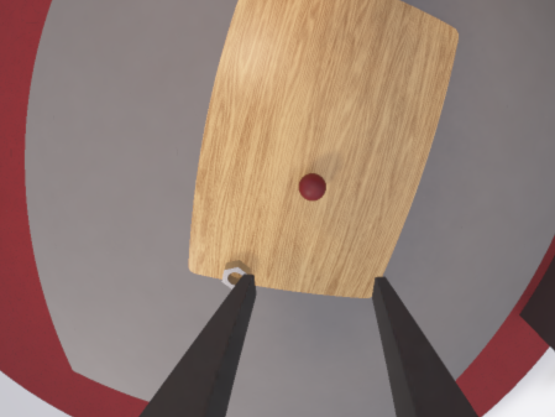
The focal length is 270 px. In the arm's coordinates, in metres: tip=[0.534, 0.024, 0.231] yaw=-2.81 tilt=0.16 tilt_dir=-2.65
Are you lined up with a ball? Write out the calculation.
Ball: at (312, 187)
Spot straight below the gripper: (287, 164)
Offset right in the picture ≈ 0.028 m
Offset up in the picture ≈ -0.020 m
Picture right, in the arm's axes = (cos(yaw), sin(yaw)) = (cos(-2.81), sin(-2.81)) = (-0.946, -0.326)
Picture up, in the arm's axes = (-sin(yaw), cos(yaw)) = (0.326, -0.946)
Move = offset right · picture right + offset up · picture up = 0.028 · (-0.946, -0.326) + (-0.020) · (0.326, -0.946) = (-0.033, 0.010) m
Goal = tip + move = (0.534, 0.024) + (-0.033, 0.010) = (0.501, 0.034) m
Distance to move = √((-0.033)² + 0.010²) = 0.034 m
Lined up (within 0.02 m)? 0.034 ≥ 0.02, so no
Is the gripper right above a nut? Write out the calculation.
Nut: at (234, 267)
Spot straight below the gripper: (287, 164)
Offset right in the picture ≈ -0.081 m
Offset up in the picture ≈ -0.143 m
Picture right, in the arm's axes = (cos(yaw), sin(yaw)) = (cos(-2.81), sin(-2.81)) = (-0.946, -0.326)
Picture up, in the arm's axes = (-sin(yaw), cos(yaw)) = (0.326, -0.946)
Move = offset right · picture right + offset up · picture up = -0.081 · (-0.946, -0.326) + (-0.143) · (0.326, -0.946) = (0.030, 0.162) m
Goal = tip + move = (0.534, 0.024) + (0.030, 0.162) = (0.564, 0.186) m
Distance to move = √(0.030² + 0.162²) = 0.165 m
Lined up (within 0.02 m)? 0.165 ≥ 0.02, so no
